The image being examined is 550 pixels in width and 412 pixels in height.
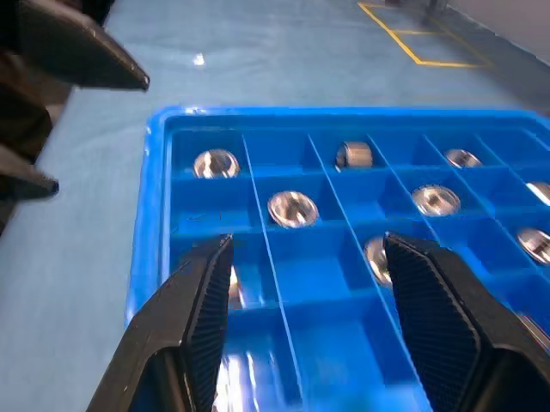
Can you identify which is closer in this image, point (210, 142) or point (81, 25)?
point (81, 25)

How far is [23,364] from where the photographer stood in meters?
0.17

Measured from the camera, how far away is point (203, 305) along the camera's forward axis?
0.232 ft

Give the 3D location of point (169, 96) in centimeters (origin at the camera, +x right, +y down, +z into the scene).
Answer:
(-11.4, -12.4, 39.0)

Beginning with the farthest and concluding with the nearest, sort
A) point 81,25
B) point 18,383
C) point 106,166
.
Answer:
point 106,166 > point 18,383 > point 81,25

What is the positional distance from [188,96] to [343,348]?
1.054 feet

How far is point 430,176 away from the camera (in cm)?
26.7

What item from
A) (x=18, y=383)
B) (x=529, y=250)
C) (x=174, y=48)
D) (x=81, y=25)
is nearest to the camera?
(x=81, y=25)

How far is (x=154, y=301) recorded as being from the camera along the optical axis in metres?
0.07

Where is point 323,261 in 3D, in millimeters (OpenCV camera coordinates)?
(37, 38, 231)

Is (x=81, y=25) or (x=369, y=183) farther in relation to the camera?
(x=369, y=183)

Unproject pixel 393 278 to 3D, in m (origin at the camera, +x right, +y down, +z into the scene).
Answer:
(0.036, 0.021, 0.098)

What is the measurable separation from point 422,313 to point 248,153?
212 millimetres

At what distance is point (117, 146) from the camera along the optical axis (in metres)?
0.31

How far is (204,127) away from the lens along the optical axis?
258mm

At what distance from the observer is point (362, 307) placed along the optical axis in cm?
19.1

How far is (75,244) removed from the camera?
0.23 m

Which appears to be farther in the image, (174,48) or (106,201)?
(174,48)

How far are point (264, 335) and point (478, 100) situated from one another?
0.49 m

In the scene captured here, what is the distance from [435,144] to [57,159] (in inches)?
12.89

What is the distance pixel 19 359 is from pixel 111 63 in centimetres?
15.8

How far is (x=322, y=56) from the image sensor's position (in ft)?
1.74

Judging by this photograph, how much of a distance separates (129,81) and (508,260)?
249 millimetres
